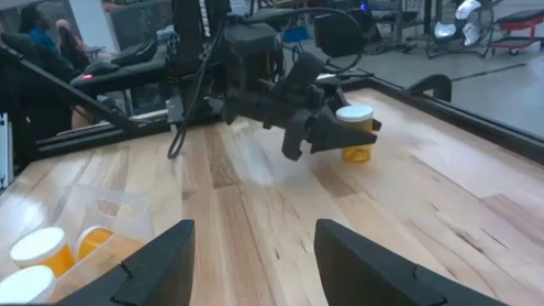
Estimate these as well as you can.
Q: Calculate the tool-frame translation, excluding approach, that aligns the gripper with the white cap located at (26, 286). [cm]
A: left 15.0cm / down 10.9cm
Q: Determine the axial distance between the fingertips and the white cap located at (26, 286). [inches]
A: approx. 4.4in
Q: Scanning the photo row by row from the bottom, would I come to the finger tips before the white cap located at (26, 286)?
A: no
